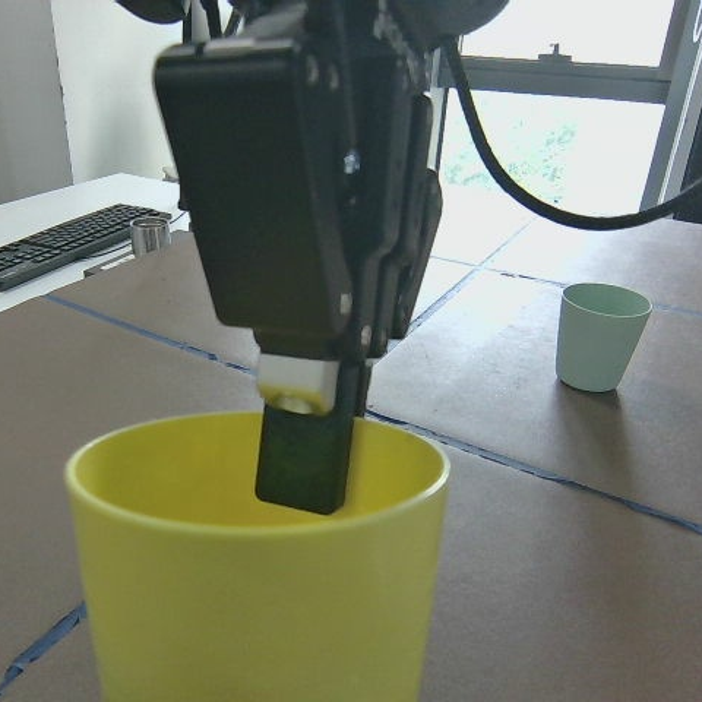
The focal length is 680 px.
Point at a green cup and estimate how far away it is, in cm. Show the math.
Position in the image: (603, 318)
Opposite edges: (592, 391), (609, 286)
Size in pixels = sqrt((609 - 592)**2 + (391 - 286)**2) = 106 px
True size ~ 10.0 cm
Depth = focal length * true size / size in pixels = 680 * 10.0 / 106 = 64.2 cm
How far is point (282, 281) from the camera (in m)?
0.178
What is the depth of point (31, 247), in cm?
120.2
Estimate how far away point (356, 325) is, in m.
0.192
